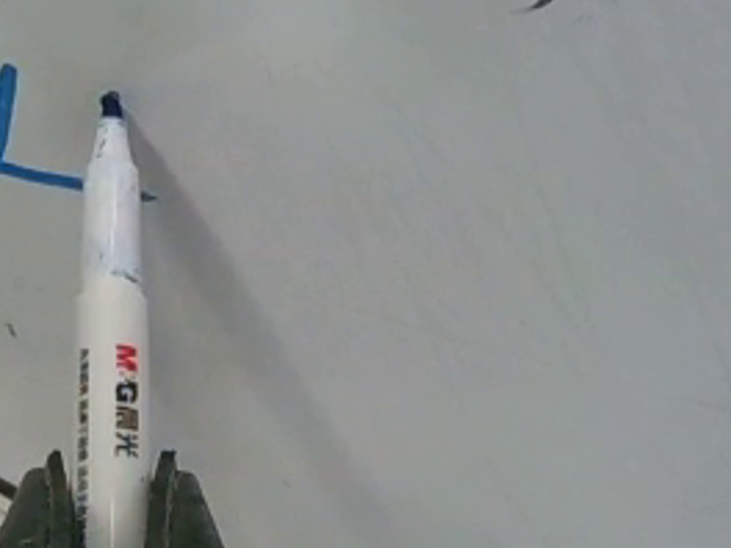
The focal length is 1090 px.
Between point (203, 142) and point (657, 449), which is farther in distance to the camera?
point (657, 449)

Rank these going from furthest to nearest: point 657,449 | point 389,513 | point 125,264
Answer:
1. point 389,513
2. point 657,449
3. point 125,264

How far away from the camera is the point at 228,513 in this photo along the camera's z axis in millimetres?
232

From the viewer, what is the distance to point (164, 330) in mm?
195

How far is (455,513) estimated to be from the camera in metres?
0.211

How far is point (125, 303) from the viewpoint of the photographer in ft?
0.453

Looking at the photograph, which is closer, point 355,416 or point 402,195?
point 402,195

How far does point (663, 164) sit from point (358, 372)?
0.064 metres

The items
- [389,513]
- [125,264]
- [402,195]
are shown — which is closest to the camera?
[125,264]

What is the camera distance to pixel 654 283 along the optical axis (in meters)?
0.162

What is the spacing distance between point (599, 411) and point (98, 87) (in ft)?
0.308

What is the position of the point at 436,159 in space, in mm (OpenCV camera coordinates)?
(9, -16, 157)

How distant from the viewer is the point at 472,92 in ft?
0.486

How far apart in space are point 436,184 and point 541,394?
4.4 cm

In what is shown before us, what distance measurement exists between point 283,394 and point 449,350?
3.5 centimetres

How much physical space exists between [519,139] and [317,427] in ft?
0.246

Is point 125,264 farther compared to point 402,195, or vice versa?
point 402,195

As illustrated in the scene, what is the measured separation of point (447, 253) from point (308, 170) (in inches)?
0.95

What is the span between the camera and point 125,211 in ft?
0.480

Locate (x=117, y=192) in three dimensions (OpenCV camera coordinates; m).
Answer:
(-0.034, -0.011, 0.147)

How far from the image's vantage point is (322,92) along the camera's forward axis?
153 mm

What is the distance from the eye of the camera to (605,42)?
14.0 cm

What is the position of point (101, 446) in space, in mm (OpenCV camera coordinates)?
(-32, 21, 127)
